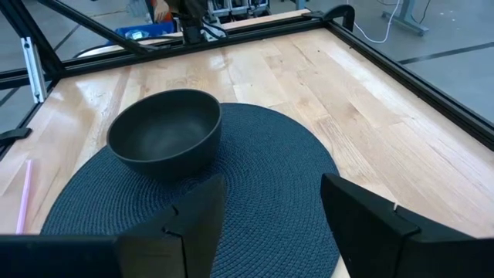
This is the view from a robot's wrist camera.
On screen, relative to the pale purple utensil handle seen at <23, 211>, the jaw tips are higher.
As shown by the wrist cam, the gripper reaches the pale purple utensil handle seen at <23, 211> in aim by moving down.
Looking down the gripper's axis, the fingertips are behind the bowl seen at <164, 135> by 27.0 cm.
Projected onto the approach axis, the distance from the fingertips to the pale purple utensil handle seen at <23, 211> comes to 18.4 cm.
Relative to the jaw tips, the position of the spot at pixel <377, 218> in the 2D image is lower.
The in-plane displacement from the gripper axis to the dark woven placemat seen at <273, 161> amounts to 2.4 cm right and 9.4 cm down.
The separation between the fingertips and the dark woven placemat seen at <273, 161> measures 24.2 cm.
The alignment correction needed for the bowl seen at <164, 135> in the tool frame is 14.2 cm left and 7.3 cm down.
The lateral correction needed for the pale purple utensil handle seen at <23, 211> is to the left.
